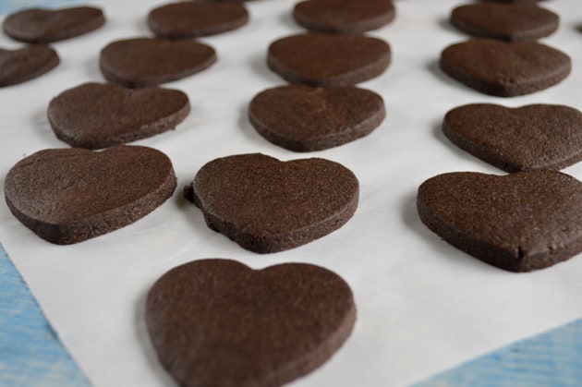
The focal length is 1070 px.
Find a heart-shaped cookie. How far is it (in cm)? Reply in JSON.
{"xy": [274, 199], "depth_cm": 40.0}
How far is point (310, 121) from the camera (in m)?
0.456
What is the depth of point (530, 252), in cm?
37.4
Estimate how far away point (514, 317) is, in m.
0.361
